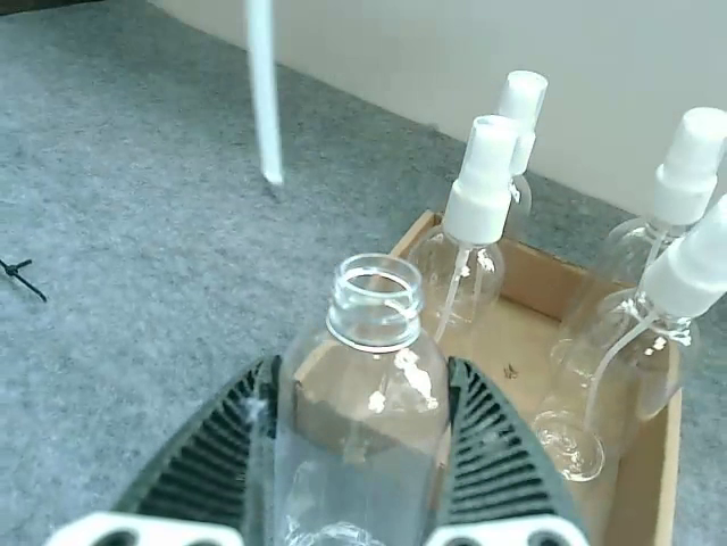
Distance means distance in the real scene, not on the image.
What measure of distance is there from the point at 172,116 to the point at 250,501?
42.3cm

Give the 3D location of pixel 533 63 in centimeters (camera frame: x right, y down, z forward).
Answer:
(12.7, -17.0, 41.6)

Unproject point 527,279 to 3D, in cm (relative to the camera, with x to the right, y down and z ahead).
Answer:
(9.2, 0.3, 31.2)

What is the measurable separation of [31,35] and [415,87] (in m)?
0.400

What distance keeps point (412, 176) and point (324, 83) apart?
0.596 ft

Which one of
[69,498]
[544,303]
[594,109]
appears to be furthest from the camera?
[594,109]

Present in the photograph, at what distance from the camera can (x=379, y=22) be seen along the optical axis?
474mm

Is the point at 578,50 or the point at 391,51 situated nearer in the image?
the point at 578,50

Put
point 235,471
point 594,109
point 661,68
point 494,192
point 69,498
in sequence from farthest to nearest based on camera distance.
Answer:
point 594,109, point 661,68, point 69,498, point 494,192, point 235,471

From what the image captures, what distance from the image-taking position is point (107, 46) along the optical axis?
0.529 m

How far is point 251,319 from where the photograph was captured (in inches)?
11.27

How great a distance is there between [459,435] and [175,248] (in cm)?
26.6

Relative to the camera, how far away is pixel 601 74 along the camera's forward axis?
0.393 meters

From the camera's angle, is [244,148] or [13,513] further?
[244,148]

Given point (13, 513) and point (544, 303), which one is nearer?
point (13, 513)

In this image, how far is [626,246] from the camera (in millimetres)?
236

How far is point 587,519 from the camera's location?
8.94 inches

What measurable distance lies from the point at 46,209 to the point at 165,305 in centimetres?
12.1

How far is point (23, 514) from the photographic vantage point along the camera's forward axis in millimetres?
197

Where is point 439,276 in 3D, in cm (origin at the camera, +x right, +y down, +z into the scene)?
(2.6, 0.1, 20.9)

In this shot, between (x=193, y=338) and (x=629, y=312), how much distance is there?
207 mm

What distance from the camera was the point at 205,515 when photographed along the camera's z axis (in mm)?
81

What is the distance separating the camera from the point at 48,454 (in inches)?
8.51
